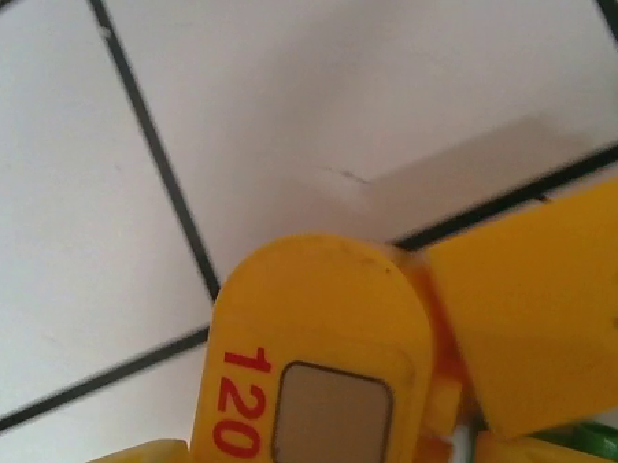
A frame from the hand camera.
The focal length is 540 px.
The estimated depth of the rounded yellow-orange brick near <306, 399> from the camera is 86 millimeters.
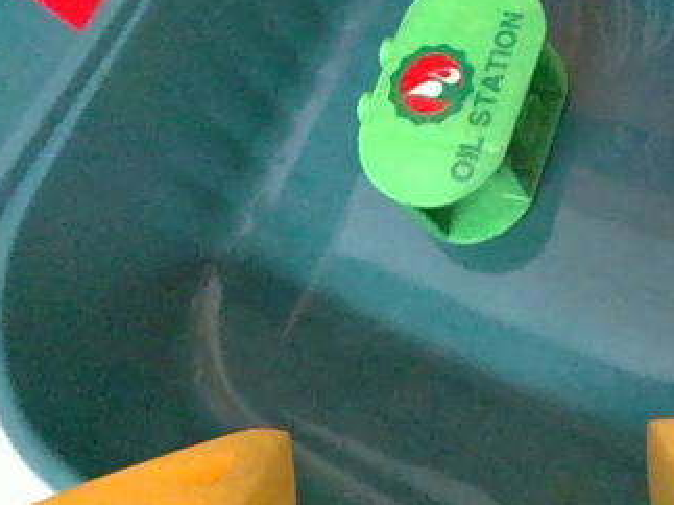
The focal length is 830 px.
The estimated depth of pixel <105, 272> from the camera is 209 millimeters.
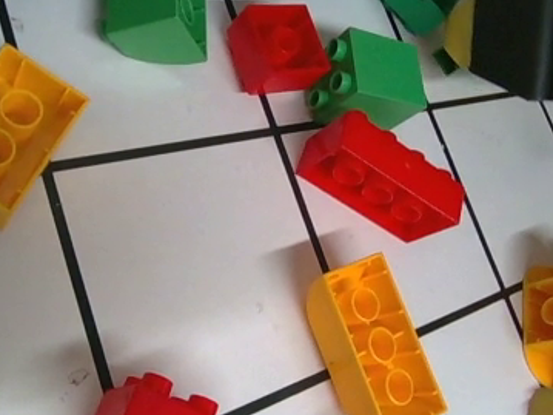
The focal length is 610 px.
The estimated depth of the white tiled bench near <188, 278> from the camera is 220 millimeters.
